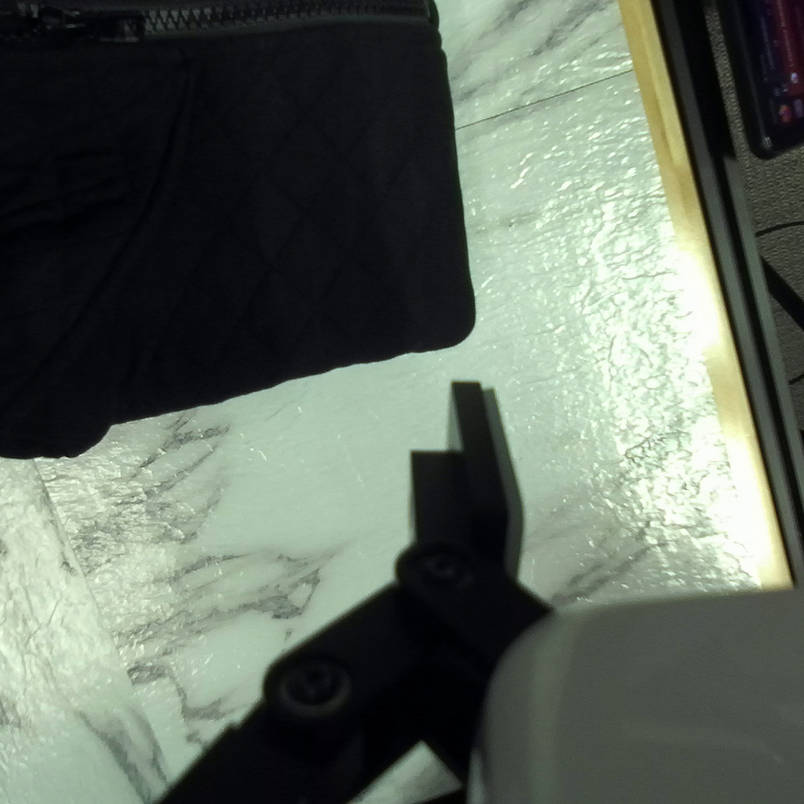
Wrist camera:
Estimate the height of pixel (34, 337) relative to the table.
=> ~37 millimetres.
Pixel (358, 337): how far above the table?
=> ~16 millimetres.
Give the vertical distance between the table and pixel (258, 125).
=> ~17 millimetres.
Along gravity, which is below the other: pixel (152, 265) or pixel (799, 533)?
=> Pixel (799, 533).
